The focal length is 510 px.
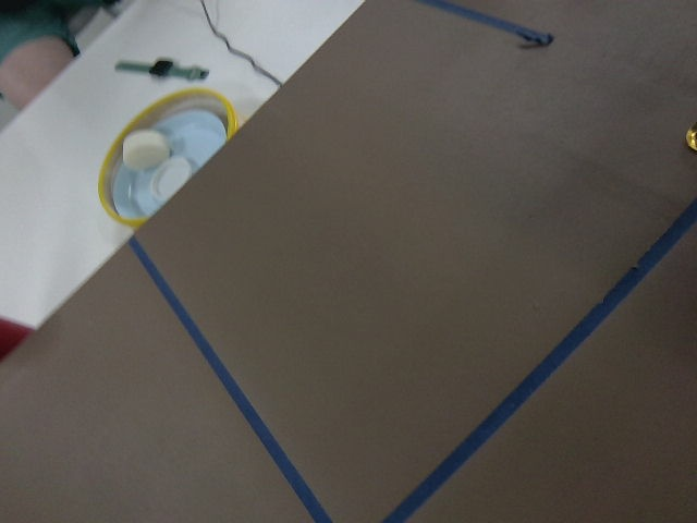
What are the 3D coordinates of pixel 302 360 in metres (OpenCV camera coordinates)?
(-0.035, 0.074, 0.385)

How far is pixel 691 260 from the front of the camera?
317mm

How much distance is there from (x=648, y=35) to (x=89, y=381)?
54.2 centimetres

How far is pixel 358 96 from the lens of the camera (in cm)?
46.3

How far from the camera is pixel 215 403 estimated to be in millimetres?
396

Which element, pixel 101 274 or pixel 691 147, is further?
pixel 101 274

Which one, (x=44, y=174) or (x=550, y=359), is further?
(x=44, y=174)

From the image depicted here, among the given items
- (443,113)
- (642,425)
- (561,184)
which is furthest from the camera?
(443,113)

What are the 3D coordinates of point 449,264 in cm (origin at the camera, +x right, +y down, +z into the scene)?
(7.4, 0.1, 37.3)

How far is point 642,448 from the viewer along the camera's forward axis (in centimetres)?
29.1

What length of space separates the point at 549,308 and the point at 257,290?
0.23 meters

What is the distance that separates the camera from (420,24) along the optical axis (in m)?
0.47

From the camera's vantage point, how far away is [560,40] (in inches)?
16.20

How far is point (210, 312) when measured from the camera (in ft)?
1.41

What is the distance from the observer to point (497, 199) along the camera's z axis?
1.240 ft

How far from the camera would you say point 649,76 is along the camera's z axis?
373mm

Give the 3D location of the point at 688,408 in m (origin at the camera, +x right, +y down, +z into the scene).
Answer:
(0.196, 0.083, 0.290)

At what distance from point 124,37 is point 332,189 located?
56.4 centimetres

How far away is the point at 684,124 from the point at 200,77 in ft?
1.86

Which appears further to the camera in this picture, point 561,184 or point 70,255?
point 70,255

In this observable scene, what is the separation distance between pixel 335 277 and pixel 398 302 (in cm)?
5.6

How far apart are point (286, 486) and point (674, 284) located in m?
0.29

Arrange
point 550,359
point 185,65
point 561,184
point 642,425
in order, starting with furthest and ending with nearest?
point 185,65, point 561,184, point 550,359, point 642,425
